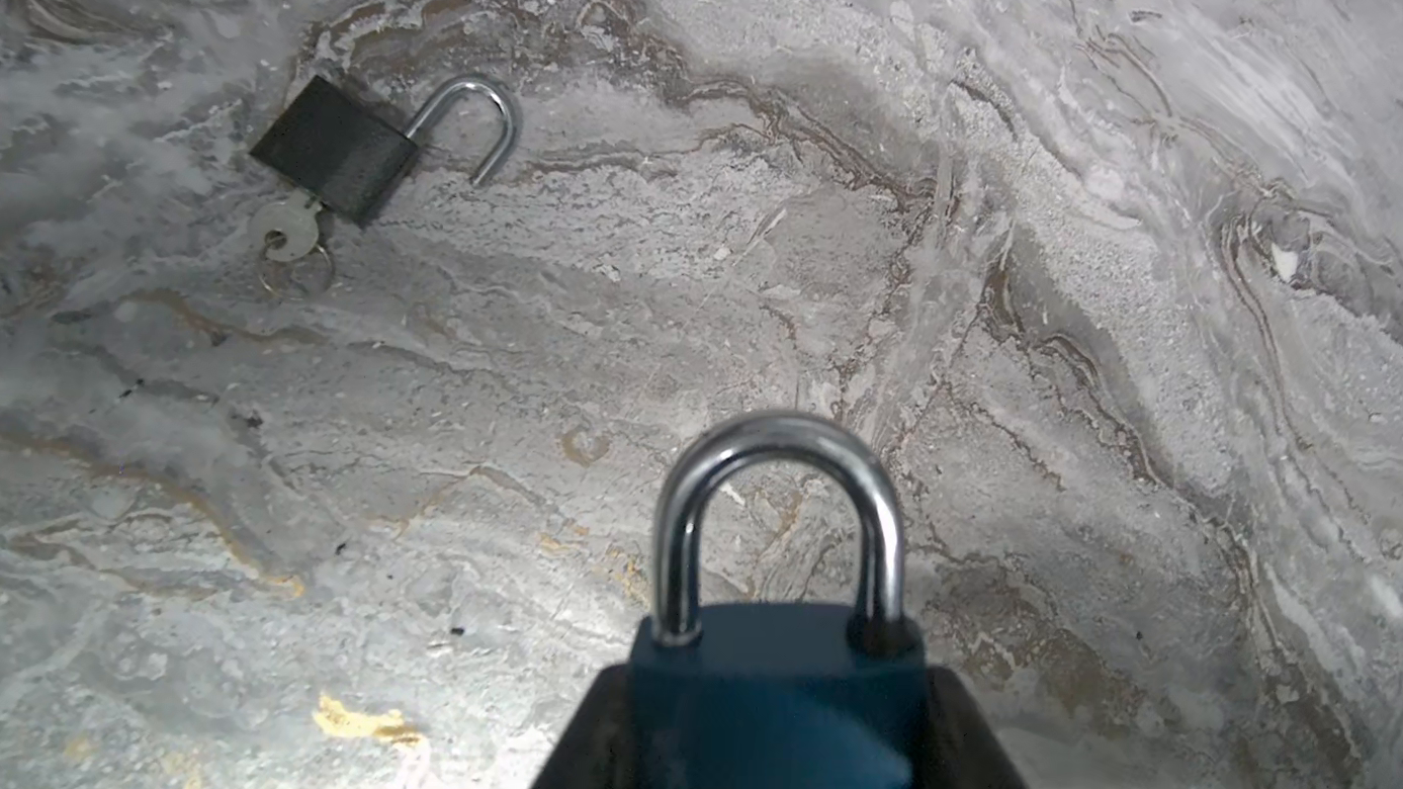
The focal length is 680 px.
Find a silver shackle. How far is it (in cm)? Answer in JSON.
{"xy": [762, 436], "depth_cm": 8.3}
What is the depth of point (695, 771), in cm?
7.6
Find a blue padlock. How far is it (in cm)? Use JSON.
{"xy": [775, 694], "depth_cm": 7.9}
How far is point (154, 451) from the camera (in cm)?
18.0
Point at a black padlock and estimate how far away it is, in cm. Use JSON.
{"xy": [330, 146], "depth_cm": 19.3}
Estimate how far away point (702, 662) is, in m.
0.082
